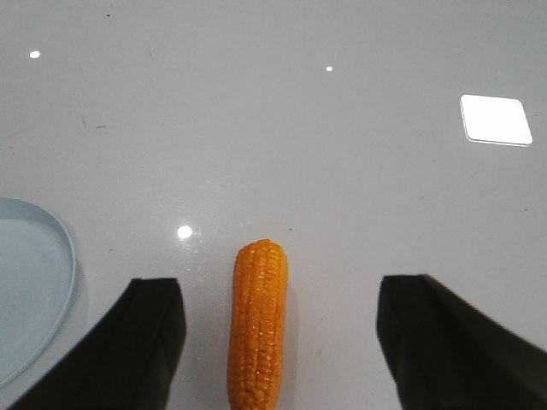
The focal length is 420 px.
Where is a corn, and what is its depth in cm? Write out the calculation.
Position in the image: (261, 271)
Endpoints: (232, 323), (284, 326)
Span in the image = sqrt((284 - 232)^2 + (326 - 323)^2) = 52 px
Physical span: about 3.8 cm
Distance = focal length * physical span / span in the image = 420 * 3.8 / 52 = 30.7 cm
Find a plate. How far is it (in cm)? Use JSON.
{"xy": [37, 249], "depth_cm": 37.7}
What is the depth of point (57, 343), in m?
0.33
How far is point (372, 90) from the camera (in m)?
0.51
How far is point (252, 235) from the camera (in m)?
0.39
